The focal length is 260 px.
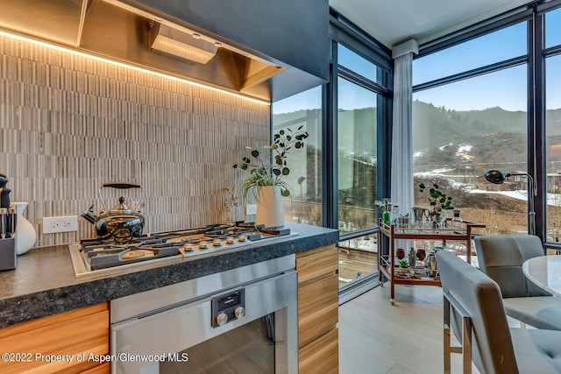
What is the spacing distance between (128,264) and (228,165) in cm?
107

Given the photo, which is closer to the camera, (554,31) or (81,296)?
(81,296)

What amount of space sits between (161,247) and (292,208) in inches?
60.4

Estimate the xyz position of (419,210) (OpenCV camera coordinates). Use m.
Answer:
(1.60, 0.27, 3.00)

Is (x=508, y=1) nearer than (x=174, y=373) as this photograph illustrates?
No

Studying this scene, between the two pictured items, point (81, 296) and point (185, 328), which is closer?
point (81, 296)

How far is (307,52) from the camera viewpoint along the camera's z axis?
1588 millimetres

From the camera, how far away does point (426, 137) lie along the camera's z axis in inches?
136

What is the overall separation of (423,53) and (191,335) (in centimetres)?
400

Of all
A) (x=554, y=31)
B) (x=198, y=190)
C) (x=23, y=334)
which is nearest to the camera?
(x=23, y=334)

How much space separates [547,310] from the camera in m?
1.58

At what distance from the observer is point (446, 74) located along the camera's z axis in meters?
3.29

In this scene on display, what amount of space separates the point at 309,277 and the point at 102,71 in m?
1.56

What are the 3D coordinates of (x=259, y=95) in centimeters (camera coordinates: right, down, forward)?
(-16, -70, 197)

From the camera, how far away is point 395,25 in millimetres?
2994

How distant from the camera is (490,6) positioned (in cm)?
273

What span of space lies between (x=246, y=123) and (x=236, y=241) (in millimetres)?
1057

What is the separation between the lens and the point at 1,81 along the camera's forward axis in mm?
1123

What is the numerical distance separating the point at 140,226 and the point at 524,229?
3.61m

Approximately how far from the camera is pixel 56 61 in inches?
49.3

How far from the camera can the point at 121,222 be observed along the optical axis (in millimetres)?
1169

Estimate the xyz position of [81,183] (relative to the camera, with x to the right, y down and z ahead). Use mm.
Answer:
(-1001, -18, 1312)

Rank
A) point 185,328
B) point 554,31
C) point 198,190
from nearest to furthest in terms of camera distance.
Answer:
point 185,328 < point 198,190 < point 554,31
